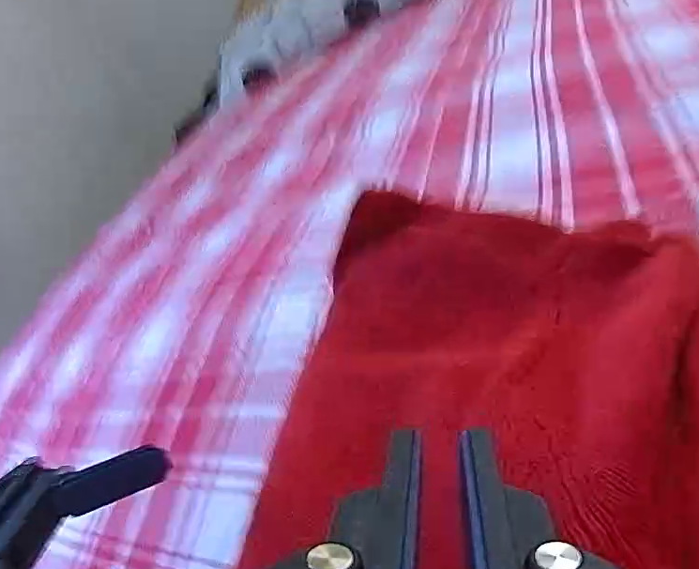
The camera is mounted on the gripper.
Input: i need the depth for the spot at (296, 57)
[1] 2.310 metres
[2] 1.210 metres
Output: [2]
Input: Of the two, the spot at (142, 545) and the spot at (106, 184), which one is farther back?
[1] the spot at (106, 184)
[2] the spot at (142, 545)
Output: [1]
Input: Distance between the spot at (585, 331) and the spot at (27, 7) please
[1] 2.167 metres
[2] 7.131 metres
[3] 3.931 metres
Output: [1]
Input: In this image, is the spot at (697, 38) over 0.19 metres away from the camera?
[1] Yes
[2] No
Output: [1]
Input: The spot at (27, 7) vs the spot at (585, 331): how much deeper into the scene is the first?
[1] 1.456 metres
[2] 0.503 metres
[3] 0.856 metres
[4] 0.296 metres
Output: [1]
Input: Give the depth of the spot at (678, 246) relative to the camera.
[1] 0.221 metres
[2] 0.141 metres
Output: [1]
